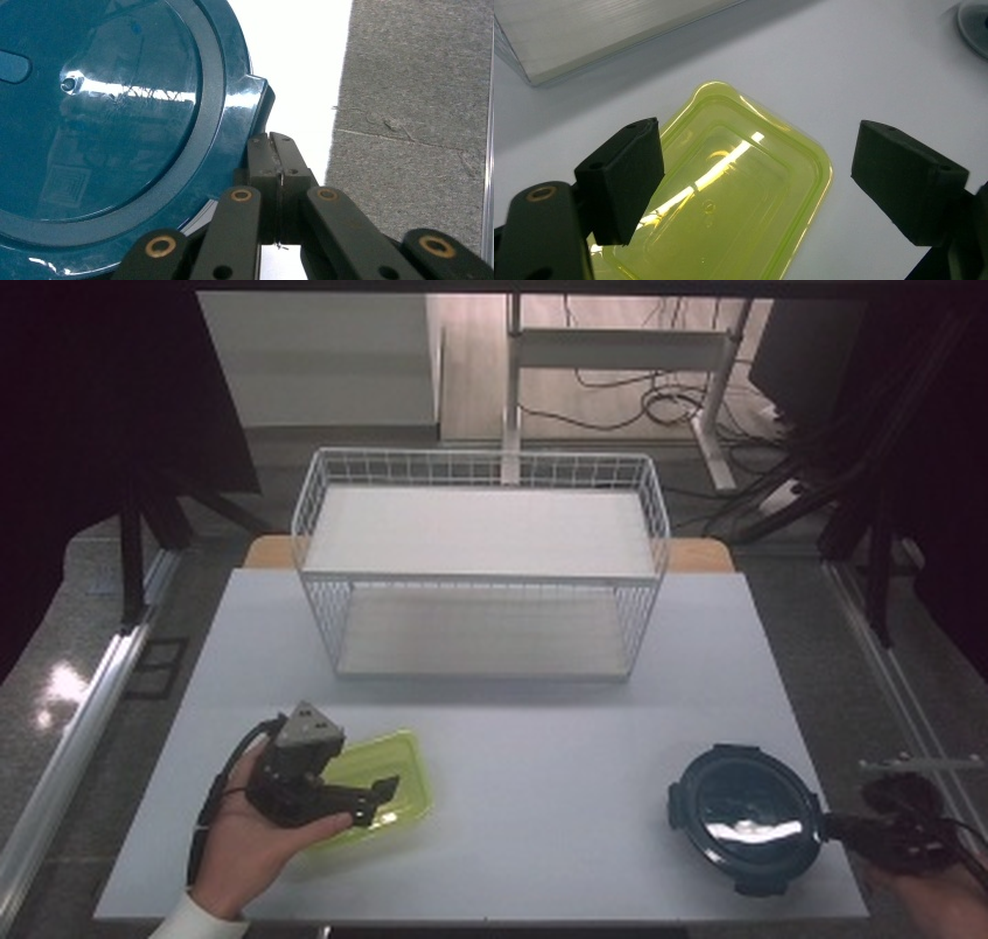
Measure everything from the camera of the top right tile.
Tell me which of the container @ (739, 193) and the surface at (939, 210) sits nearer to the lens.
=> The surface at (939, 210) is in front.
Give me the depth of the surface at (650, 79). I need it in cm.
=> Around 23.9 cm.
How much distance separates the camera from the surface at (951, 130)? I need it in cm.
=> It's about 25.5 cm away.
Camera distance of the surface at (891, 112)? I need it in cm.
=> About 25.6 cm.
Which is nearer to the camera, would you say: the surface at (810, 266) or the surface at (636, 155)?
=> Should be the surface at (636, 155).
